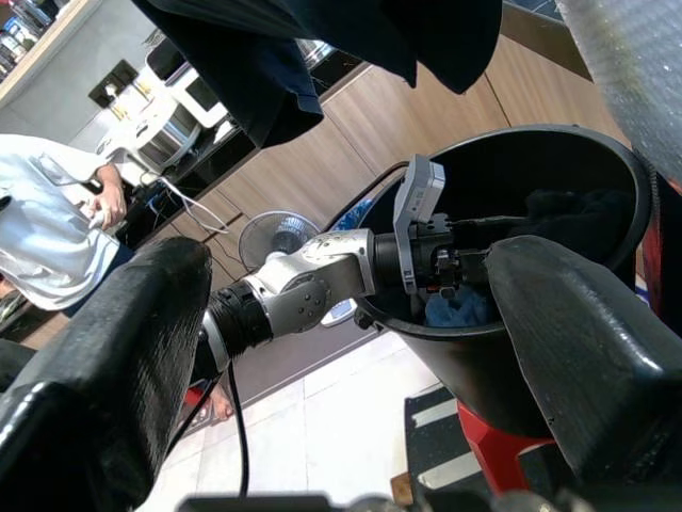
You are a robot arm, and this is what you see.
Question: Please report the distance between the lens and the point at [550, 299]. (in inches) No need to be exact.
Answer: Its depth is about 3 in.

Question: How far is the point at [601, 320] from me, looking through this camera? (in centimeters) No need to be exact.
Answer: I'd estimate 6 cm.

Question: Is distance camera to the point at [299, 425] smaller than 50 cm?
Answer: nope

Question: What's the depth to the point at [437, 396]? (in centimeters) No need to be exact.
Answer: The point at [437, 396] sits about 100 cm away.

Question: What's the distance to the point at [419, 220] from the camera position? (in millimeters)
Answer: Close to 328 mm.

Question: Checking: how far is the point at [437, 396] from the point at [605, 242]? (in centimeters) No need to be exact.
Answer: Roughly 76 cm in a straight line.

